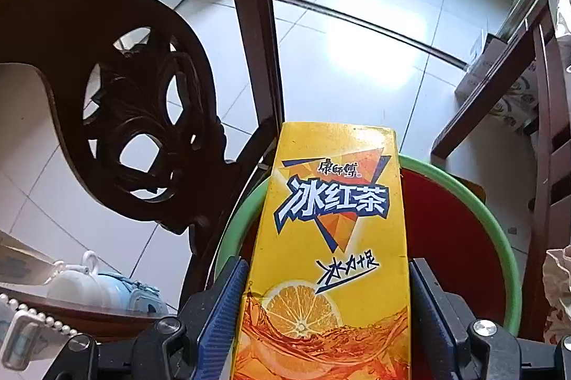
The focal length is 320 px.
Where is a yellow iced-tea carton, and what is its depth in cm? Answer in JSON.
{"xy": [321, 358], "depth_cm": 8.7}
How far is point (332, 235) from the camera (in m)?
0.113
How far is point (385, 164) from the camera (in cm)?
13.4
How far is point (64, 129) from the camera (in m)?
0.148
